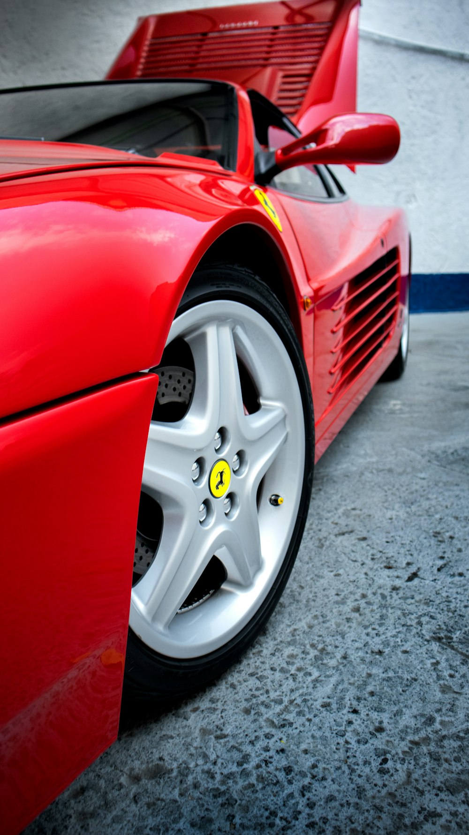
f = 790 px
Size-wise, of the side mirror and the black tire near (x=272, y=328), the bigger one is the black tire.
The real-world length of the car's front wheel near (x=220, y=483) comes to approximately 0.6 m.
